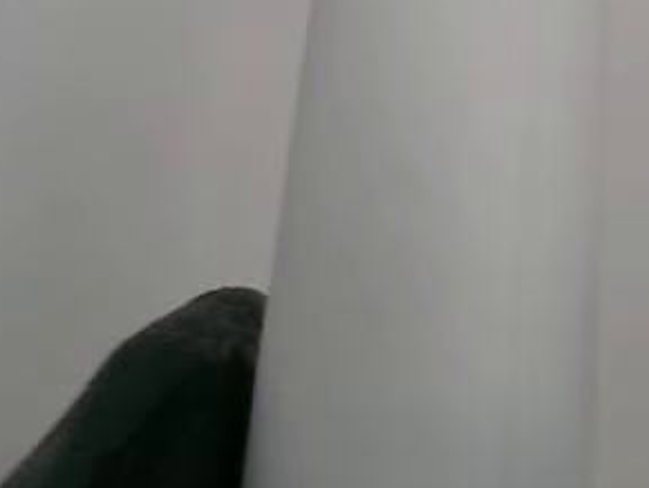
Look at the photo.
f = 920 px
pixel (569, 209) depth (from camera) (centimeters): 7.8
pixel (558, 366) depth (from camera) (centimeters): 7.6
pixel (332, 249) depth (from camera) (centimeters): 7.7
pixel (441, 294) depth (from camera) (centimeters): 7.3
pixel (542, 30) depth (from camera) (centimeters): 7.7
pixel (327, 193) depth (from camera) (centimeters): 7.8
